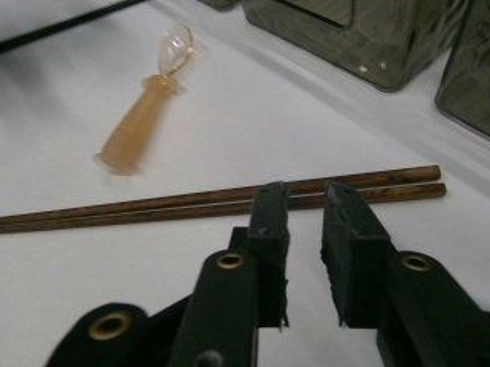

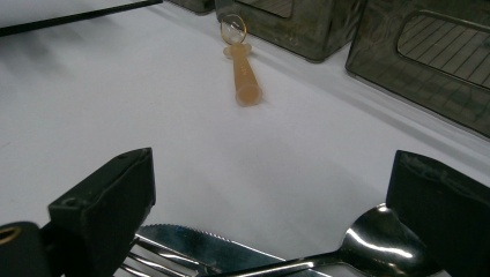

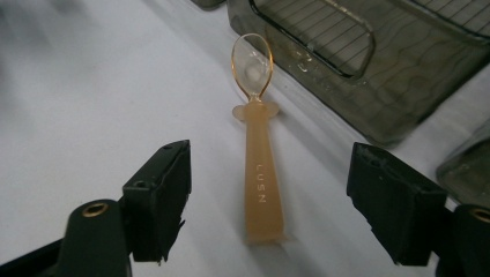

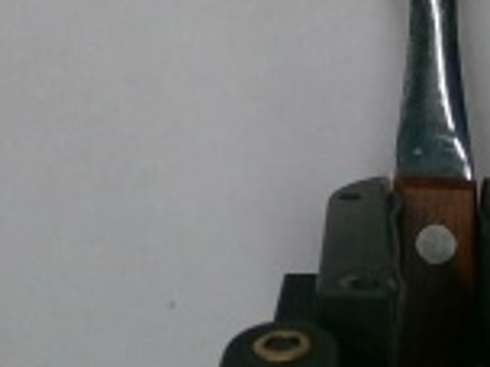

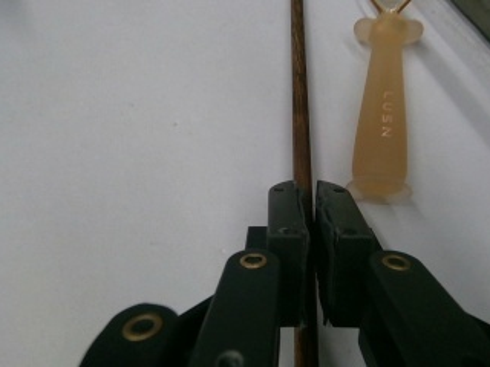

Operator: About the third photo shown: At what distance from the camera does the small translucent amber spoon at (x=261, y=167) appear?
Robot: 5.0 inches.
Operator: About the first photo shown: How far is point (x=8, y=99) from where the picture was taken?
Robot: 11.4 inches.
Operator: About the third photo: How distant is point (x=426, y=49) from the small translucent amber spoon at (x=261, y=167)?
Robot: 3.2 inches.
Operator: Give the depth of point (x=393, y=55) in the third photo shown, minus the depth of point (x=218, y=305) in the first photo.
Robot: 1.6 inches.
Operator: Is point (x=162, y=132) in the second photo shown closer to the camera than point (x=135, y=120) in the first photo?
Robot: Yes.
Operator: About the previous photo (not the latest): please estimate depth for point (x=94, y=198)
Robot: 5.0 inches.
